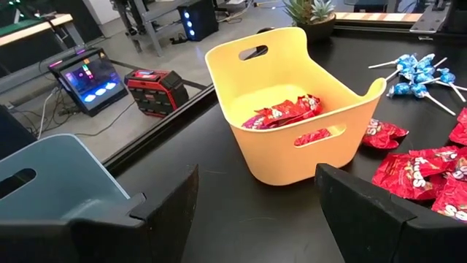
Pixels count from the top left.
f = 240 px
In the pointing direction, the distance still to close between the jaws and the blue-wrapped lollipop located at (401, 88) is 31.6 cm.
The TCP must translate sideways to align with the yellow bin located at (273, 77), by 6.5 cm right.
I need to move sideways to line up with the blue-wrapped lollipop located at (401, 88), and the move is 27.8 cm right.
